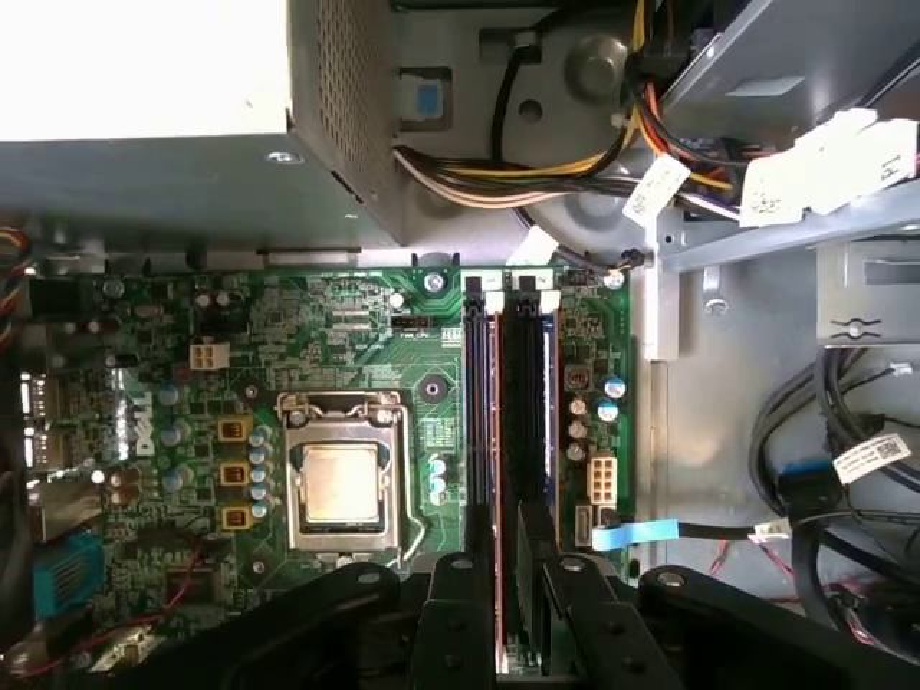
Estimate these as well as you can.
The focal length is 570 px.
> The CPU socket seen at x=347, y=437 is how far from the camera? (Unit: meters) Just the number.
0.231
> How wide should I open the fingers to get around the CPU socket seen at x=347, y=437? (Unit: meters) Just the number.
0.048
